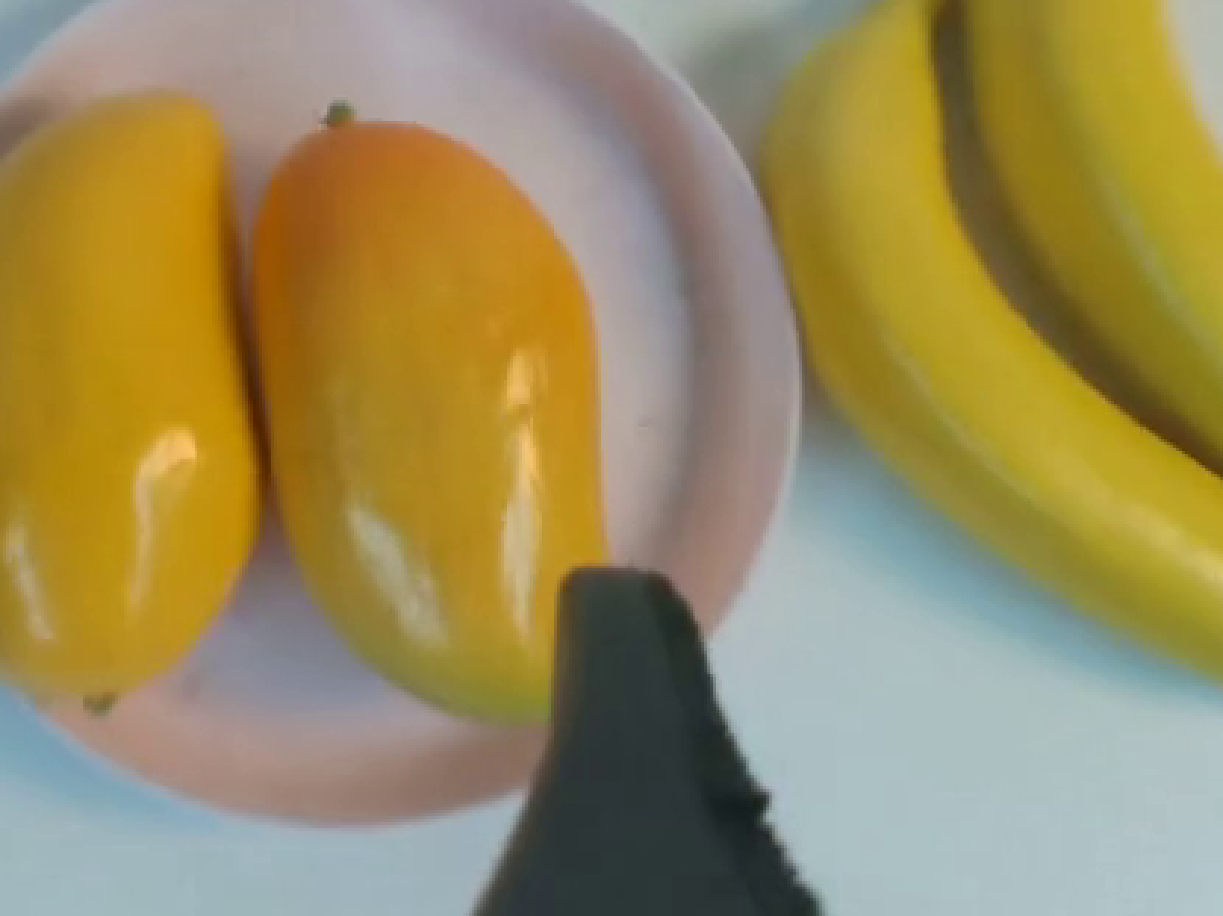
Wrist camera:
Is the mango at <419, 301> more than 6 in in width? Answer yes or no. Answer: no
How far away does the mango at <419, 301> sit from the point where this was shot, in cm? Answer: approx. 32.1 cm
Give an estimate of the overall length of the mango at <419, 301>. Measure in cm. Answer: approx. 11.1 cm
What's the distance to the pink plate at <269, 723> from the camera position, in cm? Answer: approx. 37.4 cm
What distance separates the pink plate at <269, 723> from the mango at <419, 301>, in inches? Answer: approx. 4.2 in
